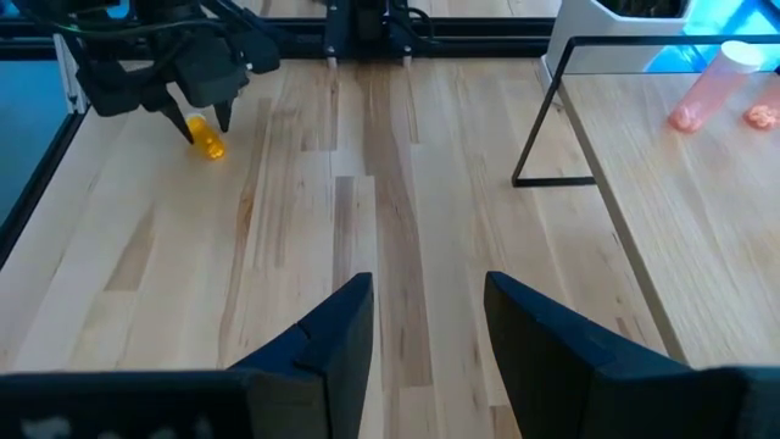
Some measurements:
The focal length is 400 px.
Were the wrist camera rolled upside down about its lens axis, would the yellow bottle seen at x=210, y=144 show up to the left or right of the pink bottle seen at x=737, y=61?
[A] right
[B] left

A

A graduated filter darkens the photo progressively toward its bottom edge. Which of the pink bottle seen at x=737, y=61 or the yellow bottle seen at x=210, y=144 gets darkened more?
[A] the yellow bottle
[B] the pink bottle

A

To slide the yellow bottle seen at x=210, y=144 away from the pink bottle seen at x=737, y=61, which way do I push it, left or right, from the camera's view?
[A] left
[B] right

A

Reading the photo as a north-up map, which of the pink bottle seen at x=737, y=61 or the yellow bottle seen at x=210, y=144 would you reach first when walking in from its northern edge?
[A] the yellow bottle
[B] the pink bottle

B

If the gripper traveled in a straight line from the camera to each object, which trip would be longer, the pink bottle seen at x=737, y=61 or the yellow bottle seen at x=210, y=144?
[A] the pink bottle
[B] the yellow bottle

B

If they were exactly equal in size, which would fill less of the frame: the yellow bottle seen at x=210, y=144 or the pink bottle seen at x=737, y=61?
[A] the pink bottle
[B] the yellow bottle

B

